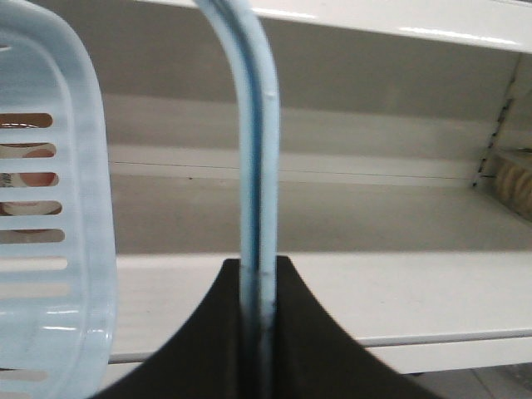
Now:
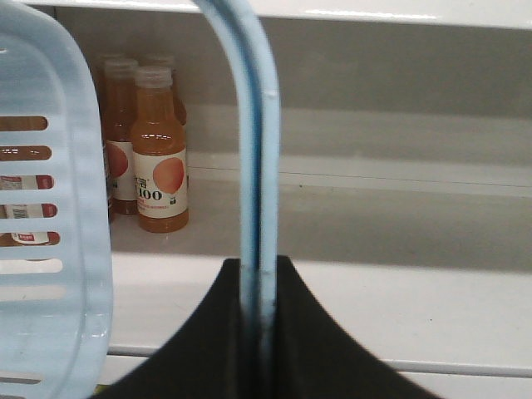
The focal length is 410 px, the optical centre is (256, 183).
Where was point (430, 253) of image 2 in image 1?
[309, 239]
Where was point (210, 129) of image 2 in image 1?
hidden
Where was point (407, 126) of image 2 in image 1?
[291, 120]
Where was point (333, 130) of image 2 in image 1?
[222, 122]
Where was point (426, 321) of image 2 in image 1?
hidden
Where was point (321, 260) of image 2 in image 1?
[208, 252]
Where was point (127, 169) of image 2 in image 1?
out of view
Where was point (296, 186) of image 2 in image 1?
[185, 179]
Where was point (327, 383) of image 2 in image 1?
on the gripper
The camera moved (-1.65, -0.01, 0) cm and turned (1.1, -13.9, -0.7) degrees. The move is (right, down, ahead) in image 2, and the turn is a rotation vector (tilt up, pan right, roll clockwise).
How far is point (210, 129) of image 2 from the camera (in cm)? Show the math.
Same point in image 1: hidden, so can't triangulate
Depth ≈ 64.5 cm
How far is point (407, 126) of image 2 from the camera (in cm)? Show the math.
Same point in image 1: (291, 120)
Lens distortion: small
Without the rotation = (291, 120) rotated by (-1.1, 13.9, 0.7) degrees = (396, 126)
Parallax in x = 396 − 407 = -11 px
Pixels from centre = 396 − 256 = 140 px
Depth = (focal length × move right − pixels from centre × move ahead) ÷ parallax = (410 × (-1.65) − 140 × 0) ÷ (-11) = (-676.5 − 0) ÷ (-11) = -676.5 ÷ (-11) = 61.5 cm
